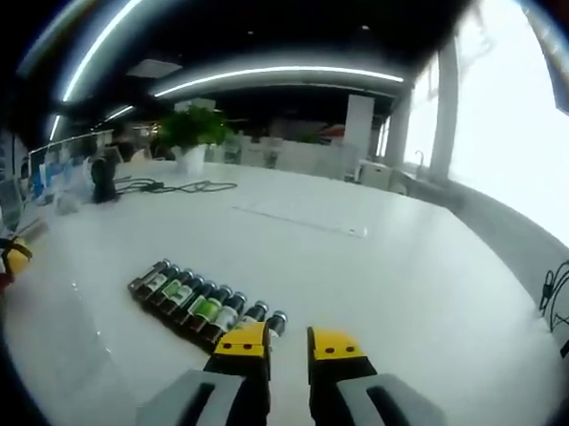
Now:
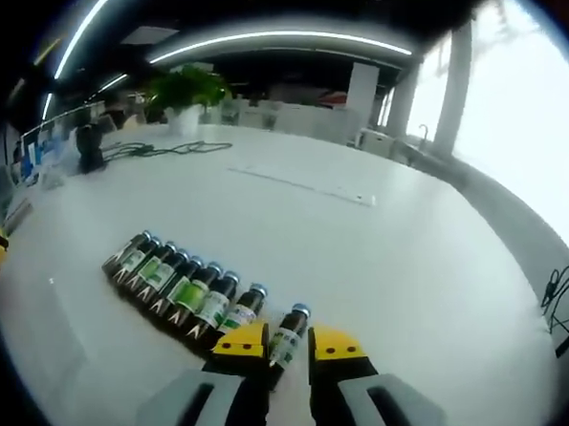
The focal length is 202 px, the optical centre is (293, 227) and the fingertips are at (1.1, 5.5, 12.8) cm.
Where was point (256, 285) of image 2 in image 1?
[260, 302]
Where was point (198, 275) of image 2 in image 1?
[213, 294]
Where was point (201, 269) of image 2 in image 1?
[215, 290]
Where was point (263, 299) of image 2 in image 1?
[265, 312]
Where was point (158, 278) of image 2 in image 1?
[179, 296]
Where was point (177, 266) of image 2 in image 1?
[195, 288]
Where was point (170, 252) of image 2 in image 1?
[188, 277]
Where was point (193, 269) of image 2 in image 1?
[208, 290]
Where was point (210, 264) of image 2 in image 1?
[222, 286]
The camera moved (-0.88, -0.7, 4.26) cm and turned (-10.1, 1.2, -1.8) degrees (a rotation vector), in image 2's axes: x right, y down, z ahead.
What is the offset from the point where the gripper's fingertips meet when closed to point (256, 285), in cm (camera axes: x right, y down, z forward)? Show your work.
Match in image 1: (260, 302)
Lens distortion: too large to triangulate
Depth by eye ≈ 15.1 cm
Right of the camera ≈ -2.9 cm
Down from the camera ≈ 4.5 cm
Offset = (right, down, depth) - fingertips = (-2.9, 4.5, 15.1) - (1.1, 5.5, 12.8) = (-4.0, -1.0, 2.3) cm
Between the fingers? no
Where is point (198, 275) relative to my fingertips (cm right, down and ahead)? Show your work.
Match in image 1: (213, 294)
Lens distortion: too large to triangulate
Depth by eye ≈ 14.7 cm
Right of the camera ≈ -7.7 cm
Down from the camera ≈ 3.9 cm
Offset = (right, down, depth) - fingertips = (-7.7, 3.9, 14.7) - (1.1, 5.5, 12.8) = (-8.8, -1.6, 1.9) cm
Between the fingers? no
